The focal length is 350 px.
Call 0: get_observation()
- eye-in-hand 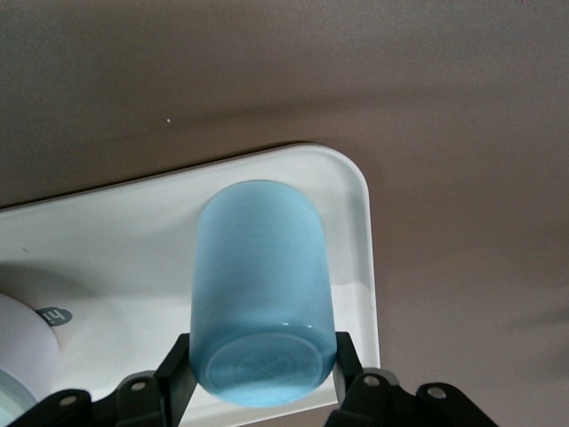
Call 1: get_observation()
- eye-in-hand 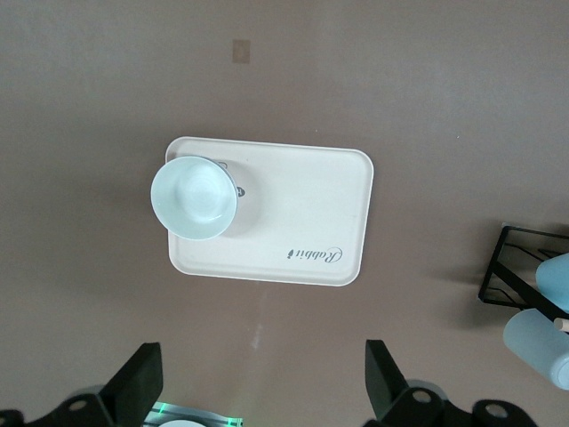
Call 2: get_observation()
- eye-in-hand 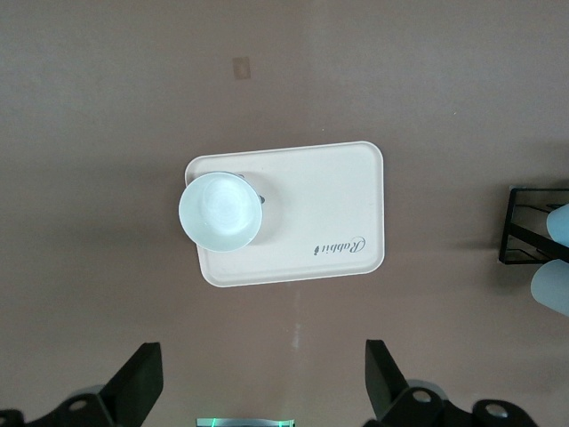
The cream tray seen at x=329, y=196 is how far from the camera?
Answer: 55.3 centimeters
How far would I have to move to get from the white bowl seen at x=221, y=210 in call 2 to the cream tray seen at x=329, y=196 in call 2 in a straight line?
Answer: 17.1 centimeters
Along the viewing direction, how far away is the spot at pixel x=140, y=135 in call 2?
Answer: 52.0 centimeters
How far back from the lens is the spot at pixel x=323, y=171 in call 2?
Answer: 54.2 centimeters
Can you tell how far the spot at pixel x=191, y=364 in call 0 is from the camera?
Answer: 12.6 centimeters
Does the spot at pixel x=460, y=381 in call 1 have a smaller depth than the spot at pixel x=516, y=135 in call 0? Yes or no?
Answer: no
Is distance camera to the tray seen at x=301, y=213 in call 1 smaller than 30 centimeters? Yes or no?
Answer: no
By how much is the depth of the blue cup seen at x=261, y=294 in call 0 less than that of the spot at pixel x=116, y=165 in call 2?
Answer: 40.9 centimeters
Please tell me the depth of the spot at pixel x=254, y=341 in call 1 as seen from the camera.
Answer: 60.8 centimeters
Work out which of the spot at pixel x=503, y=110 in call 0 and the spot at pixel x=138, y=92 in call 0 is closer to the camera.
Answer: the spot at pixel x=138, y=92 in call 0
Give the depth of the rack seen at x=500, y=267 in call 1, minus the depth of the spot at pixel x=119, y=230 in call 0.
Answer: 33.9 centimeters
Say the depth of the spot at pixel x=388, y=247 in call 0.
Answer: 21.7 centimeters
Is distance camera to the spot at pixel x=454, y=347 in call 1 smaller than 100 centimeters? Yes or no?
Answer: yes
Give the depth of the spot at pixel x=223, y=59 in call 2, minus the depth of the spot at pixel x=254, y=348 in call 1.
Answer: -11.8 centimeters
